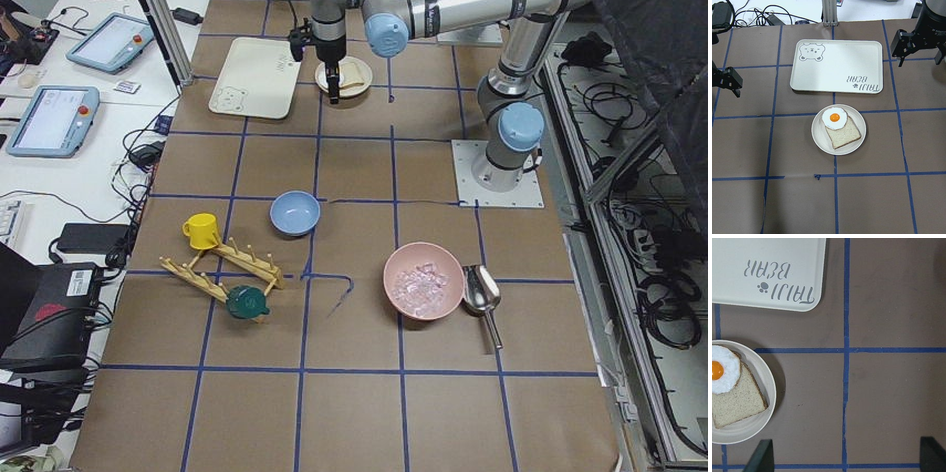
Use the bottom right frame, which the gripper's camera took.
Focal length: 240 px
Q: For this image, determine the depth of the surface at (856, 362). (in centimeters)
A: 46.5 centimeters
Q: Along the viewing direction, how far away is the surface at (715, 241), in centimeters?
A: 43.2 centimeters
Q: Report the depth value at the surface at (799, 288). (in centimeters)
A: 44.4 centimeters
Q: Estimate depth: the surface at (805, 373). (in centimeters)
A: 46.6 centimeters
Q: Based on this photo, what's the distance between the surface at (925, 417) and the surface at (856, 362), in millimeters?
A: 177 millimeters
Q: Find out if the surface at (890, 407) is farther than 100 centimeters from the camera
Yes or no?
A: No
